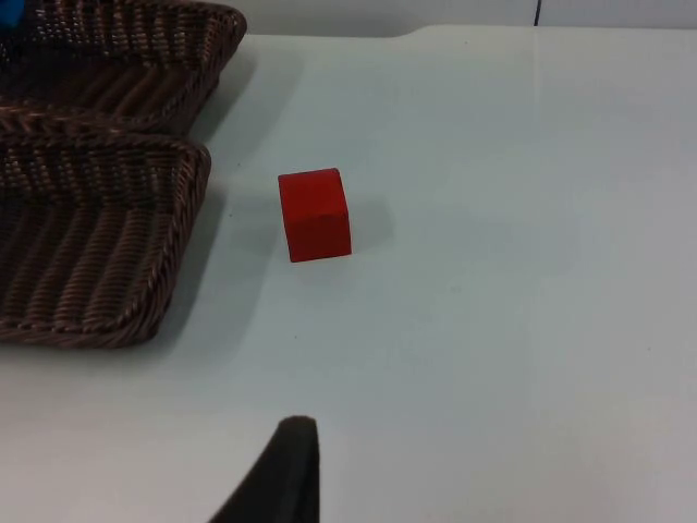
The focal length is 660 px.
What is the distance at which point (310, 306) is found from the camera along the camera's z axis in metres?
0.487

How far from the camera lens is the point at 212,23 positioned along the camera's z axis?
644 millimetres

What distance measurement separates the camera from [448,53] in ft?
2.269

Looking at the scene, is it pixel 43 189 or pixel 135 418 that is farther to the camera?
pixel 43 189

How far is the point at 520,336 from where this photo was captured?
0.460 metres

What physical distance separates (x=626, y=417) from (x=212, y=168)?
0.391 meters

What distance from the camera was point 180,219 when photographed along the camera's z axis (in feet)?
1.535

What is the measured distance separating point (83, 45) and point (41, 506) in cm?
49.4

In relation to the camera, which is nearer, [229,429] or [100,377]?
[229,429]

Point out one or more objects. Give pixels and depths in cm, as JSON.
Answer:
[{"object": "solid red cube", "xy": [314, 214], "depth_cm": 47.8}]

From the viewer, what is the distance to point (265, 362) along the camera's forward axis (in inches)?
18.04

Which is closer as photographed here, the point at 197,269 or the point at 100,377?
the point at 100,377

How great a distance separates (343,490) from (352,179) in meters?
0.279

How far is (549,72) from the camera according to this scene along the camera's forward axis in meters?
0.660

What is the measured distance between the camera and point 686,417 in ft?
1.358

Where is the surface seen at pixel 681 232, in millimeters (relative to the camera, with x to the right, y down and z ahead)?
(256, -37, 514)

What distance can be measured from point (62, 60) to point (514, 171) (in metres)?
0.477

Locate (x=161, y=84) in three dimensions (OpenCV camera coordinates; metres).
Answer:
(-0.183, -0.194, 0.661)
